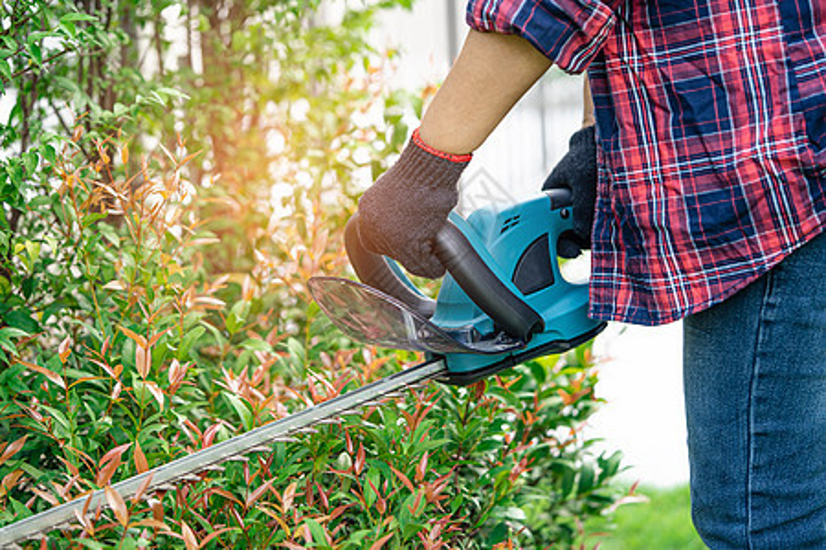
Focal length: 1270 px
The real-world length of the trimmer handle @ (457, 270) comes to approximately 0.2 m.
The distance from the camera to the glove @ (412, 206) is 1.3 m.
